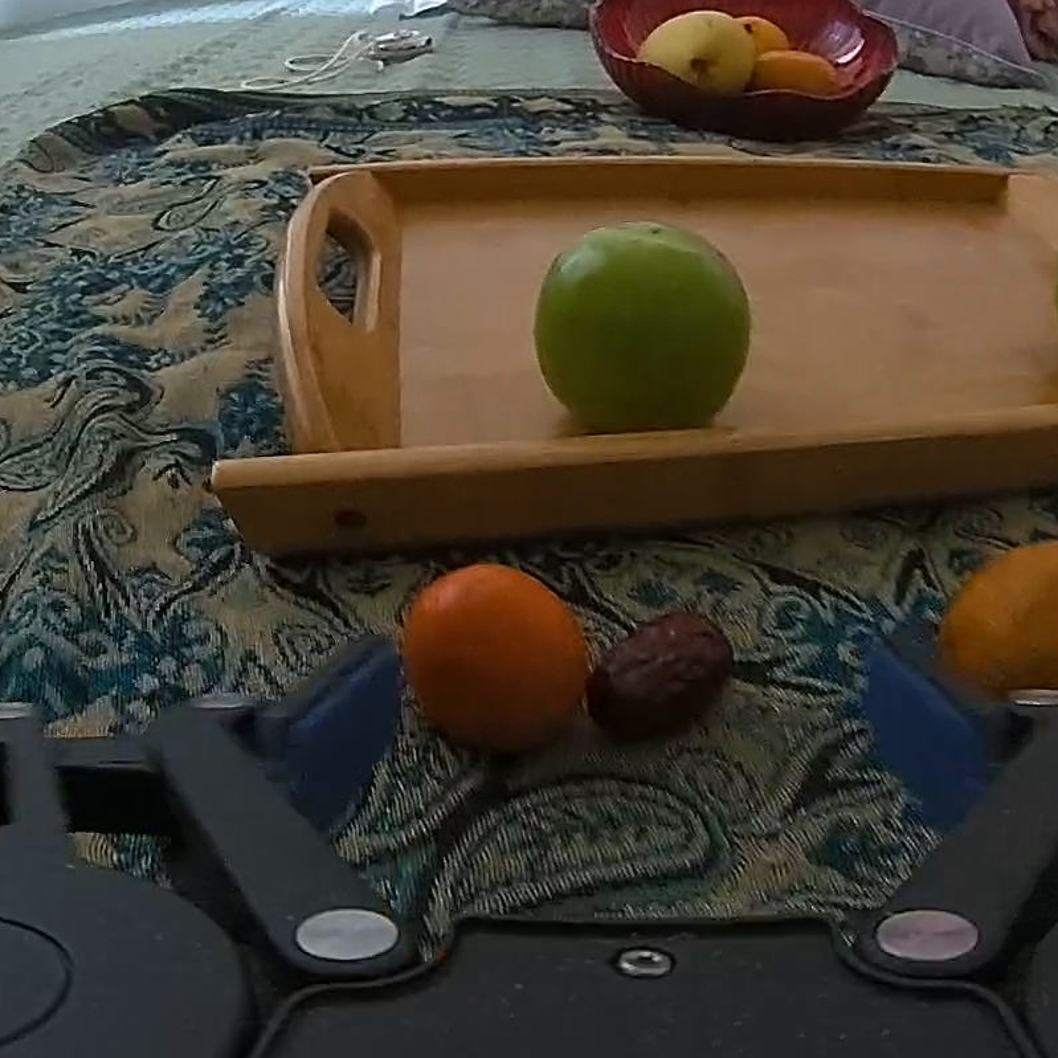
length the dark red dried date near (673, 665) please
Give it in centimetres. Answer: 3.0 cm
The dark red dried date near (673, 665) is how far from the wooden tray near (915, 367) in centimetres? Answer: 17.0 cm
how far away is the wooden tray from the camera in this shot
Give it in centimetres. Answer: 31.7 cm
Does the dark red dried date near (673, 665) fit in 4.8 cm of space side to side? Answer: Yep
